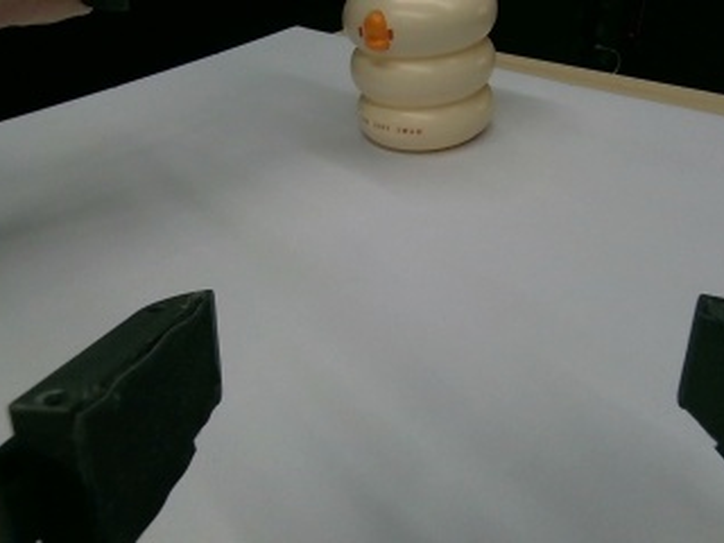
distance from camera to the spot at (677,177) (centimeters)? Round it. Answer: 29 cm
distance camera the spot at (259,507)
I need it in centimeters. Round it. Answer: 17 cm
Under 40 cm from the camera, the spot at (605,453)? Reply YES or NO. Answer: YES
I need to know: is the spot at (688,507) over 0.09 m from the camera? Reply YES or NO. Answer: YES
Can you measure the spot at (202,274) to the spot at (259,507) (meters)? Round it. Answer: 0.14 m
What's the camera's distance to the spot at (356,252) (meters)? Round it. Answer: 0.27 m
